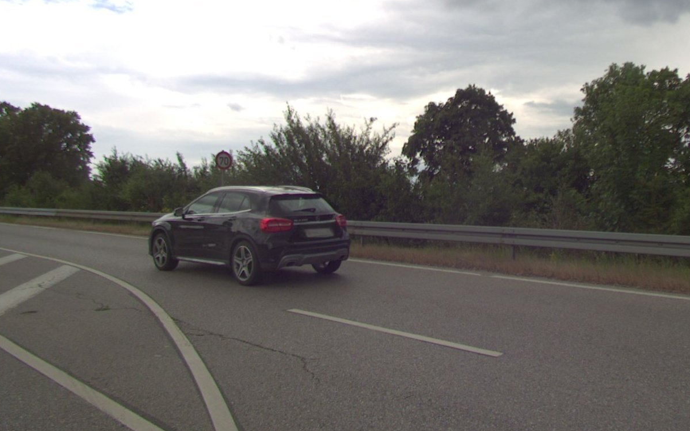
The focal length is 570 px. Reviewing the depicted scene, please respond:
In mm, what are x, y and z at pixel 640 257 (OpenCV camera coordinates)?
(5679, 800, 10508)

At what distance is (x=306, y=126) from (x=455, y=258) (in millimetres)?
7784

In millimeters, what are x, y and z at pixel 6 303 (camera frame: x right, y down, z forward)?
(-4319, 1079, 7961)

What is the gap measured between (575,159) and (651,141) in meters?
22.3

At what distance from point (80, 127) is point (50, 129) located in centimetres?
252

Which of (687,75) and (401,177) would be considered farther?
(687,75)

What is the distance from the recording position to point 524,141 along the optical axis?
3935 cm

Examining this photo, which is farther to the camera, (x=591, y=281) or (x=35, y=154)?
(x=35, y=154)

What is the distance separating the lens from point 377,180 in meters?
15.5

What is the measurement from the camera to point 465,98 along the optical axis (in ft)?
126

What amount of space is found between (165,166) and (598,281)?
21.1m

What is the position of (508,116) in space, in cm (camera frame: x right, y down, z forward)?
(1182, -690, 3980)

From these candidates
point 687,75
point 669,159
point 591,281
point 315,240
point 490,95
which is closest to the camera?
point 315,240

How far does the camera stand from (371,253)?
7575mm

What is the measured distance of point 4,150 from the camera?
4932 centimetres

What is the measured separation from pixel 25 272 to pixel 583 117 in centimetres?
2970

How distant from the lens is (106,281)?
9857 mm

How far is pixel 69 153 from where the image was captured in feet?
185

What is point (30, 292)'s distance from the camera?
28.7 ft

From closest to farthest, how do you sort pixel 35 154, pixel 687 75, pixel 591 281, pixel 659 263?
pixel 591 281 < pixel 659 263 < pixel 687 75 < pixel 35 154

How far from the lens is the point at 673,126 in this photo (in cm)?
1006

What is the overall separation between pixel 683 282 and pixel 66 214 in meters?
26.0

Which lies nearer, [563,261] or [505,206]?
[563,261]
